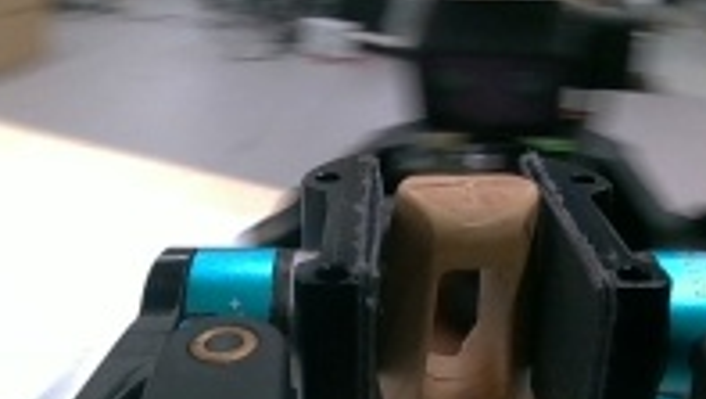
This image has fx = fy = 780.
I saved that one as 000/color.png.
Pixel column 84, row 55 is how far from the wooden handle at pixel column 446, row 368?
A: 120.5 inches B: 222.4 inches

A

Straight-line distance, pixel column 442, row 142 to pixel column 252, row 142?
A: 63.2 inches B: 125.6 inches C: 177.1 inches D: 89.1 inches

D

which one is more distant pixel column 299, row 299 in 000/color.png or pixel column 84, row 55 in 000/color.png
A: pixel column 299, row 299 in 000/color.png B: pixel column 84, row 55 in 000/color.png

B

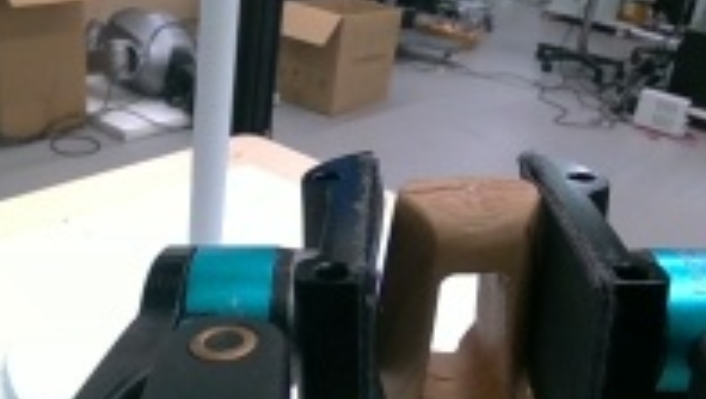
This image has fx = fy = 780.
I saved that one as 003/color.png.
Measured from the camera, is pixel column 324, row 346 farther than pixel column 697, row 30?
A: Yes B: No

B

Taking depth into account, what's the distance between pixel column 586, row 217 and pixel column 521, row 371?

0.9 inches.

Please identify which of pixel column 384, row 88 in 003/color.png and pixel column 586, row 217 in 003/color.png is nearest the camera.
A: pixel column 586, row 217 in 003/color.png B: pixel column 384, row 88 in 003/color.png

A

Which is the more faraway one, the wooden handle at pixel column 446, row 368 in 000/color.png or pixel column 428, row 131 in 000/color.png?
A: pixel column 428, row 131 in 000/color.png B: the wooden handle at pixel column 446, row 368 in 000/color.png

A

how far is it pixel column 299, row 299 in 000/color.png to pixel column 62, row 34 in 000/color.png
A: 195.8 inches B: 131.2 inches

B

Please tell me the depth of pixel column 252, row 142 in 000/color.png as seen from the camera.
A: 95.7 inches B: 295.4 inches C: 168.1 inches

A

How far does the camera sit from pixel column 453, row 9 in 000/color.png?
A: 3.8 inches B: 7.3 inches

B

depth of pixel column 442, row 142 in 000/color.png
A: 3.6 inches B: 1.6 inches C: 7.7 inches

C

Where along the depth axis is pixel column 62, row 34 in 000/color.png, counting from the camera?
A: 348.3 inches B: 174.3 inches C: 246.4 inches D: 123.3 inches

D

